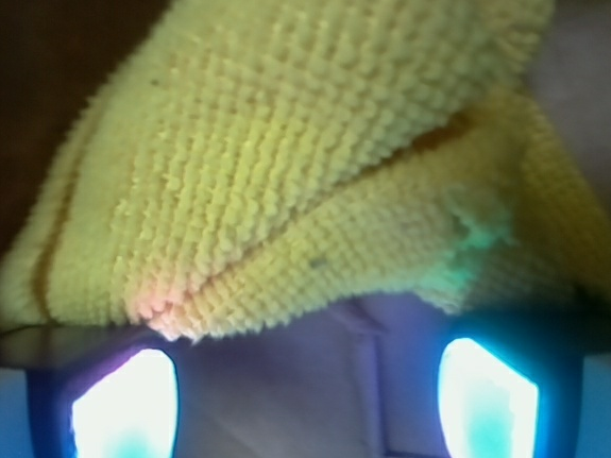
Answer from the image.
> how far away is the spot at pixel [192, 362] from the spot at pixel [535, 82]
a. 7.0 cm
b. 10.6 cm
b
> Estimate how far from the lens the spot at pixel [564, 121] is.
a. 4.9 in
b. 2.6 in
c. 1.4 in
b
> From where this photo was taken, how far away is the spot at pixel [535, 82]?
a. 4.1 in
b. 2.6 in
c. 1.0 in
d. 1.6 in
b
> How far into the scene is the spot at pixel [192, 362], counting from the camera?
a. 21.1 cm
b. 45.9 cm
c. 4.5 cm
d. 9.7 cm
d
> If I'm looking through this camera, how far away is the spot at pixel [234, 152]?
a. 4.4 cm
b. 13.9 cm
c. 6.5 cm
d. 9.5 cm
c
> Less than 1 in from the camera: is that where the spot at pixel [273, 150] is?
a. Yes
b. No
b
